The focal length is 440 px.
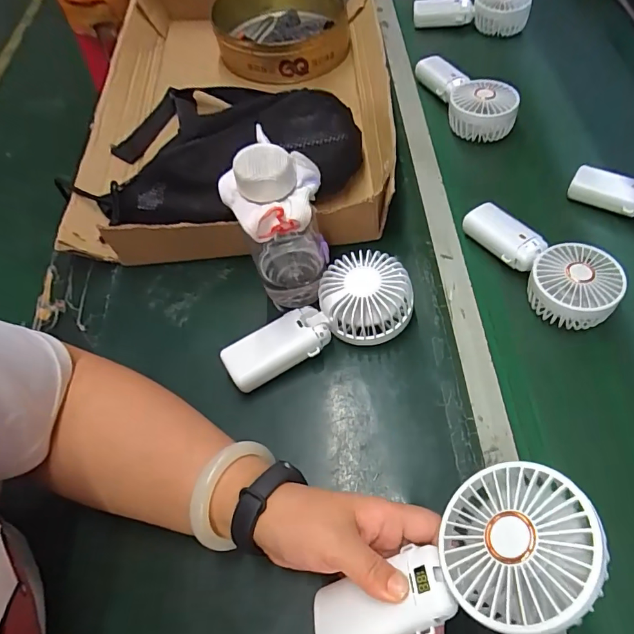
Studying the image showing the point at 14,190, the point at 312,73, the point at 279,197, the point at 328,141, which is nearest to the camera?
the point at 279,197

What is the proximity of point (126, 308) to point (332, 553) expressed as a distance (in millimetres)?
336

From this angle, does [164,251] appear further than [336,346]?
Yes

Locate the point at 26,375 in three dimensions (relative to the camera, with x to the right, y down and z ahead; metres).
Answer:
(-0.178, 0.041, 0.313)

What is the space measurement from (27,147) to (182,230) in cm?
160.1

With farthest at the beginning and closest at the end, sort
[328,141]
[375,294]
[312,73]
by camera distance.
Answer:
[312,73] > [328,141] > [375,294]

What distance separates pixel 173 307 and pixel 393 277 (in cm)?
22.2

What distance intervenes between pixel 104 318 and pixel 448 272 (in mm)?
347

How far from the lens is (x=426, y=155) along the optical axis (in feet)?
1.808

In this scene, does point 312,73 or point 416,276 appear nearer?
point 416,276

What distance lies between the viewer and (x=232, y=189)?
0.360 m

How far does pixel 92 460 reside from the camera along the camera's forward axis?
0.316 m

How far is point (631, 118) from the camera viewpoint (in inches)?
21.88

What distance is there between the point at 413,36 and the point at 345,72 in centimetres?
21.0

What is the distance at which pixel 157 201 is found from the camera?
1.641ft

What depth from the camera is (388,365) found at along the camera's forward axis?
0.401 m

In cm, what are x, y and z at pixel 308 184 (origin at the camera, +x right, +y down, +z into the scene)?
(-0.1, -10.0, 36.3)

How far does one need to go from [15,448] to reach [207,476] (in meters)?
0.116

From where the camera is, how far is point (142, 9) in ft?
2.320

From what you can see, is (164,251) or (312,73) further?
(312,73)

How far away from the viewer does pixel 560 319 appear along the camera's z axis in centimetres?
39.4

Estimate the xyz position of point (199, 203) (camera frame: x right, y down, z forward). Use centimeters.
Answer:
(-11.2, -11.1, 49.8)

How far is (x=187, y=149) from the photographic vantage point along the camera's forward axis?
1.618 ft
